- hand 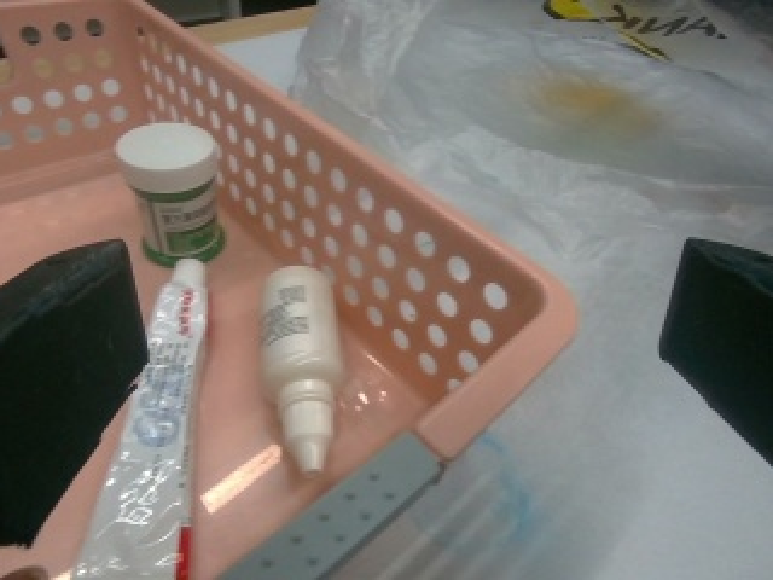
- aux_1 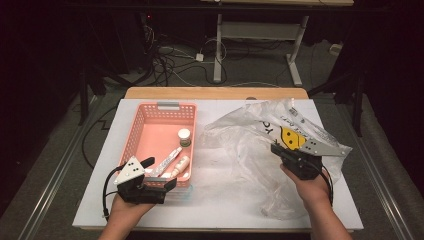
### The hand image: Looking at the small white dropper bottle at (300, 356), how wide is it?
1.1 inches

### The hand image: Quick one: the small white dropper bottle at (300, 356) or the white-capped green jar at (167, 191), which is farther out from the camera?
The white-capped green jar

